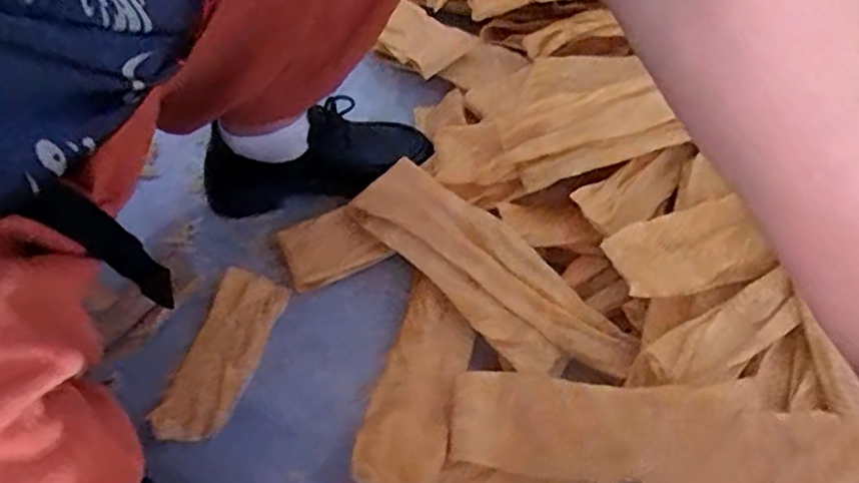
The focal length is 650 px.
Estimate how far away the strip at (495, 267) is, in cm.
62.8
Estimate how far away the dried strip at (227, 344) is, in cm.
62.0
